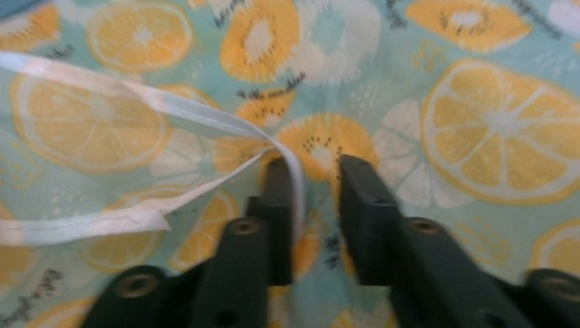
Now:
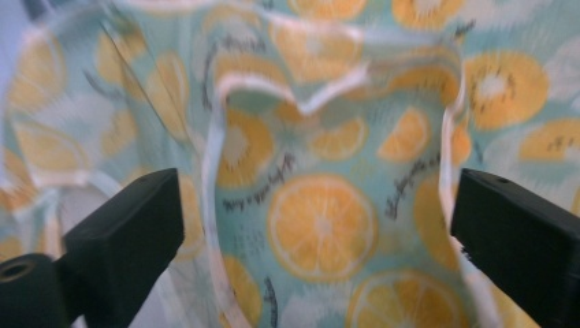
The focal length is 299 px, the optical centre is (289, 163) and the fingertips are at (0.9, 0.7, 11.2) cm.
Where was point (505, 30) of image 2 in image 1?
[334, 86]
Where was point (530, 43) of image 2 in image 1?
[358, 105]
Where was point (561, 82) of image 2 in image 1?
[390, 161]
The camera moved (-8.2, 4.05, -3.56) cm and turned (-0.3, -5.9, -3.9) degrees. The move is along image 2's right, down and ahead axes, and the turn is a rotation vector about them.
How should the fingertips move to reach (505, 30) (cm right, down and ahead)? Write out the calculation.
Same point in image 1: (334, 86)
Lens distortion: small
Corrected for the turn = (334, 86) rotated by (0.3, 5.9, 3.9) degrees = (372, 87)
Shift in x = 372 - 505 = -133 px
Pixels from centre = 372 - 289 = 83 px
Depth = (focal length * move right - pixels from centre * move ahead) / shift = (299 * (-8.2) - 83 * (-3.56)) / (-133) = (-2451.8 - (-295.48)) / (-133) = -2156.32 / (-133) = 16.2 cm
Right of the camera ~ 11.9 cm
Down from the camera ~ -7.3 cm
Offset = (right, down, depth) - fingertips = (11.9, -7.3, 16.2) - (0.9, 0.7, 11.2) = (11.0, -8.0, 5.0) cm
Between the fingers? no
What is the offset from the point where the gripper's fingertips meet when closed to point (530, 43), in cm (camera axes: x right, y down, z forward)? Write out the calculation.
Same point in image 1: (358, 105)
Lens distortion: small
Corrected for the turn = (358, 105) rotated by (0.3, 5.9, 3.9) degrees = (395, 108)
Shift in x = 395 - 530 = -135 px
Pixels from centre = 395 - 289 = 106 px
Depth = (focal length * move right - pixels from centre * move ahead) / shift = (299 * (-8.2) - 106 * (-3.56)) / (-135) = (-2451.8 - (-377.36)) / (-135) = -2074.44 / (-135) = 15.4 cm
Right of the camera ~ 12.6 cm
Down from the camera ~ -6.3 cm
Offset = (right, down, depth) - fingertips = (12.6, -6.3, 15.4) - (0.9, 0.7, 11.2) = (11.7, -7.0, 4.2) cm
Between the fingers? no
